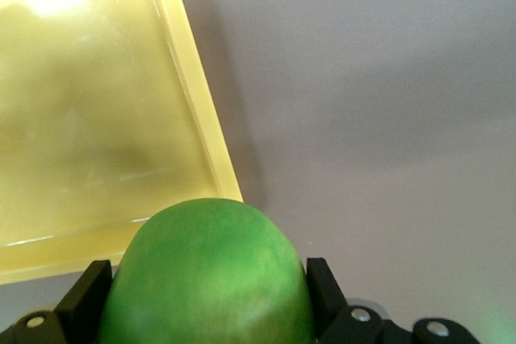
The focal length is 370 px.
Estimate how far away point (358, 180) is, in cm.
32.1
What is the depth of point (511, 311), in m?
0.380
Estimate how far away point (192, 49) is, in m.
0.246
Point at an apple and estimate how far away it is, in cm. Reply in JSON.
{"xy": [208, 288], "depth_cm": 10.8}
